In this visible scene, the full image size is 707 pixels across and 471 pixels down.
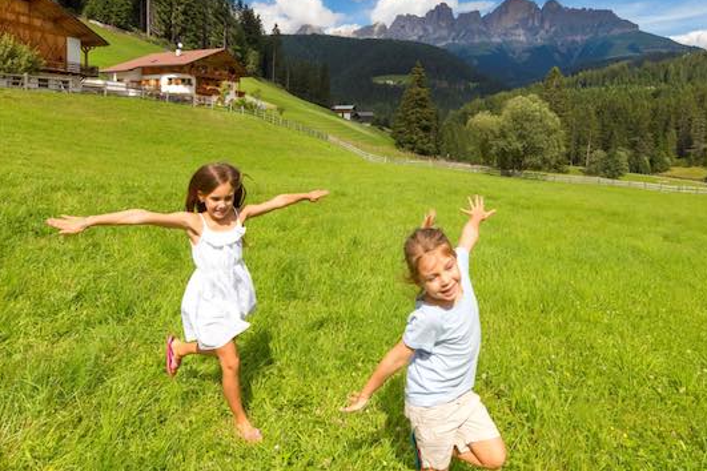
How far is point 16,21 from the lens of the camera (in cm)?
4160

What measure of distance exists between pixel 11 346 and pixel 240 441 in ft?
8.35

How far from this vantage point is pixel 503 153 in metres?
62.4

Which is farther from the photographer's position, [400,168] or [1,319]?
[400,168]

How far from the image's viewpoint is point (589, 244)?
11255 millimetres

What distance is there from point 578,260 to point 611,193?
32.7 m

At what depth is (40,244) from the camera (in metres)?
7.00

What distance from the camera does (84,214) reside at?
8811 millimetres

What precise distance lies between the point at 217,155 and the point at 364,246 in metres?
23.0

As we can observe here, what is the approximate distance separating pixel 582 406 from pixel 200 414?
3.45m

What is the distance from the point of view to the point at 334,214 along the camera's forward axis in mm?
12513

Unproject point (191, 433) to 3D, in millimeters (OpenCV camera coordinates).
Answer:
(-1282, 1559, 3792)

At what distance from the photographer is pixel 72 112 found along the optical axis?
33373 mm

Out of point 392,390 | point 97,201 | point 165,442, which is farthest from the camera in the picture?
point 97,201

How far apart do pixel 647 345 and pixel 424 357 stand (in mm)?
4017

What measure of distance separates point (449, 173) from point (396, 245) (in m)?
31.4

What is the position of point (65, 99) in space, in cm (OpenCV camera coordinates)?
(-2261, -1090, 3634)

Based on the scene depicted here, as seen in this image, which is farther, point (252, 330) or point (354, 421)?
point (252, 330)

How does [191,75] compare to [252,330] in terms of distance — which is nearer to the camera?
[252,330]

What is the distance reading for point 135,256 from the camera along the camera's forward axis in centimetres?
727

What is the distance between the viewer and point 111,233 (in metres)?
7.88

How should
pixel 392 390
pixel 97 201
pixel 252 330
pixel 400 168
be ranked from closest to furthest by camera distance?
pixel 392 390 → pixel 252 330 → pixel 97 201 → pixel 400 168

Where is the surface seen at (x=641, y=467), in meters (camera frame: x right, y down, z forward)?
(2.27, 1.81, 3.59)
